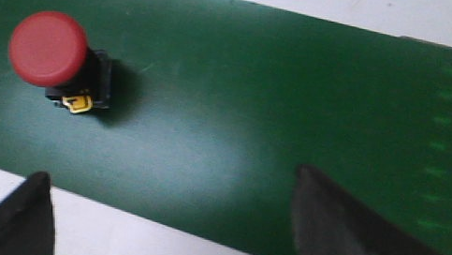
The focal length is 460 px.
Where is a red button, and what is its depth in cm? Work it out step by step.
Pixel: (48, 42)
Edge pixels: (20, 76), (75, 21)
Size in the image = √((75 − 20)² + (76 − 21)²) = 78 px
Actual size ≈ 3.5 cm
Distance = focal length × actual size ÷ size in the image = 460 × 3.5 ÷ 78 = 20.6 cm
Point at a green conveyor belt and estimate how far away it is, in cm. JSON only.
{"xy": [235, 91], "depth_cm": 28.0}
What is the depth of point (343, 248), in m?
0.085
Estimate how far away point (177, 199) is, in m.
0.266
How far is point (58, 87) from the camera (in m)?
0.230
